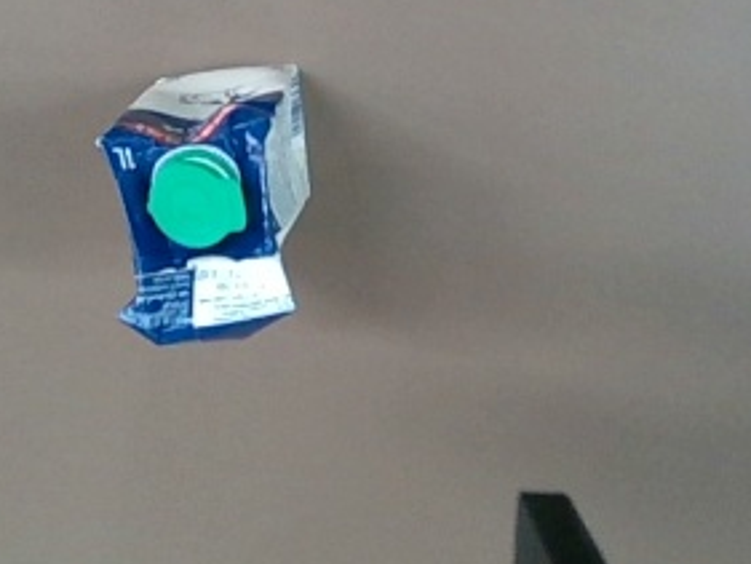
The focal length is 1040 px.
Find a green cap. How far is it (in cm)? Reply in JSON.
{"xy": [196, 204], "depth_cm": 34.7}
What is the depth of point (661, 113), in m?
0.528
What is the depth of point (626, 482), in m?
0.559
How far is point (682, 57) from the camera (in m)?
0.523
